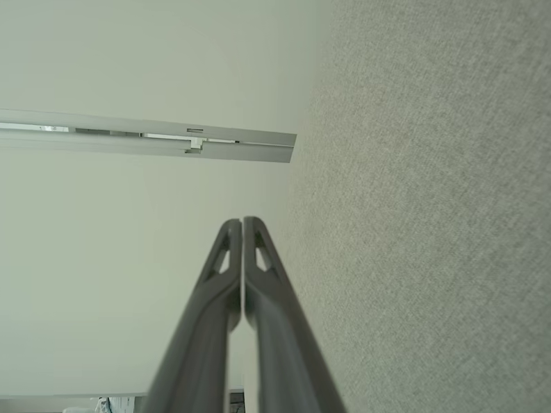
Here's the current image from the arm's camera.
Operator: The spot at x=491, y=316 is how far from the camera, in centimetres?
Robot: 15.9 centimetres.
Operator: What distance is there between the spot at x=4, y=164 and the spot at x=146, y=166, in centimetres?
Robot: 31.7 centimetres.
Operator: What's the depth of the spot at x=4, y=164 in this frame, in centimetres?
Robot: 69.0 centimetres.
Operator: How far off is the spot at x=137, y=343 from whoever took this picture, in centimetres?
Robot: 111.0 centimetres.
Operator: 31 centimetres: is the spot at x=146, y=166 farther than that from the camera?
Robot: Yes.
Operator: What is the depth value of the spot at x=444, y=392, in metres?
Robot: 0.181 metres.
